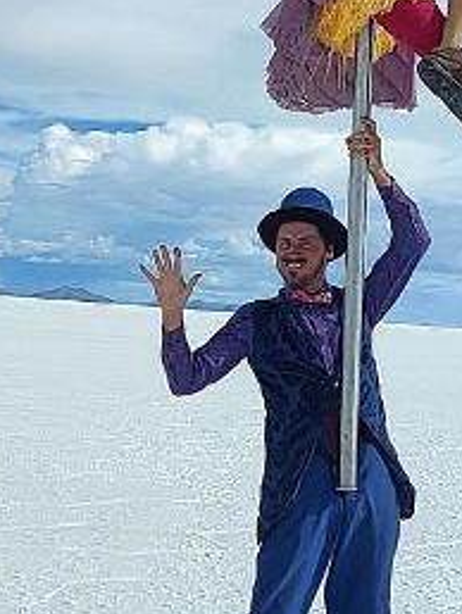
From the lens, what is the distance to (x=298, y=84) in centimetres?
347

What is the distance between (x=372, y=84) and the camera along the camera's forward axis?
3.42 meters

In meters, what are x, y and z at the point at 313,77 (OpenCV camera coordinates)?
(0.18, -0.49, 3.45)

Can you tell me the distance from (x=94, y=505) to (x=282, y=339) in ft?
10.8

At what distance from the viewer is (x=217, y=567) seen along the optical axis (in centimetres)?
568

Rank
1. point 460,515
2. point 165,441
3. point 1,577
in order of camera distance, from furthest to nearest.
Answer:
point 165,441
point 460,515
point 1,577

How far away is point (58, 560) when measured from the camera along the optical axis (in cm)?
564

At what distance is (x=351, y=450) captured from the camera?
3.43m

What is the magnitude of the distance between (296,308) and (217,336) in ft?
0.64

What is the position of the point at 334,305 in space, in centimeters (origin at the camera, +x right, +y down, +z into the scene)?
(23, 0, 355)

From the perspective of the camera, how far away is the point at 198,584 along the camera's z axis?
5.41 metres

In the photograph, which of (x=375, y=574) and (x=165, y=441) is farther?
(x=165, y=441)

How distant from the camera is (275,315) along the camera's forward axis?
3.56m

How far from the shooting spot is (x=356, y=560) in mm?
3511

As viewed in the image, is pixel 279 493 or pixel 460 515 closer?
pixel 279 493

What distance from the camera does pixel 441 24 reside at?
325cm

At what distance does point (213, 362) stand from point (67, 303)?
110ft

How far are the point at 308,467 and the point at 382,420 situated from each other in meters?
0.23

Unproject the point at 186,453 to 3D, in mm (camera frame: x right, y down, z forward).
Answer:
(-228, 749, 8354)

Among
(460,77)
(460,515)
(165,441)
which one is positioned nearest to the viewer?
(460,77)

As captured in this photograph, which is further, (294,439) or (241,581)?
(241,581)

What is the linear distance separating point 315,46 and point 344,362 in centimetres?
67

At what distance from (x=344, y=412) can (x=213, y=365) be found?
33 centimetres
